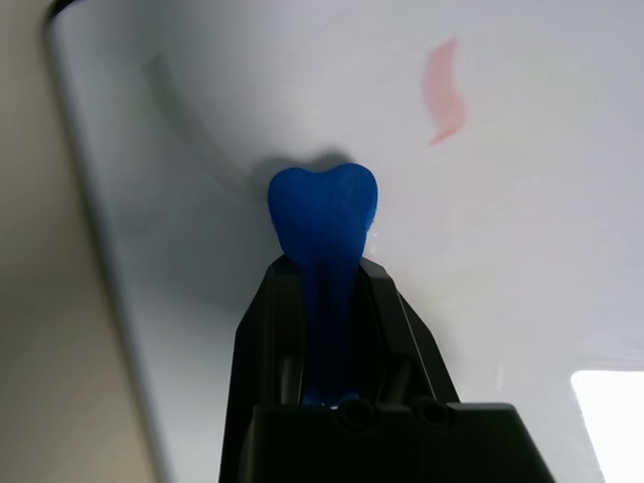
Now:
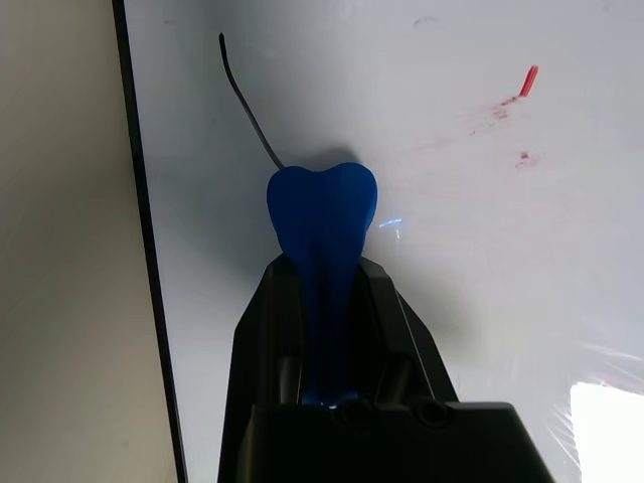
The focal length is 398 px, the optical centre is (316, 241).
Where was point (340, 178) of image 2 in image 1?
moved
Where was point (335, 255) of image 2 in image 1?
moved
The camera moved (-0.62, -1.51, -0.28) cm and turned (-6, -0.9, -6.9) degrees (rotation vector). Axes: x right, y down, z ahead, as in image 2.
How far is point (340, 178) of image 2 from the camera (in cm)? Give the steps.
In image 1: it moved, so can't triangulate
Depth by eye: about 13.3 cm
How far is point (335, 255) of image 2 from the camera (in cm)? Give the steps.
In image 1: it moved, so can't triangulate
Depth by eye: about 12.7 cm
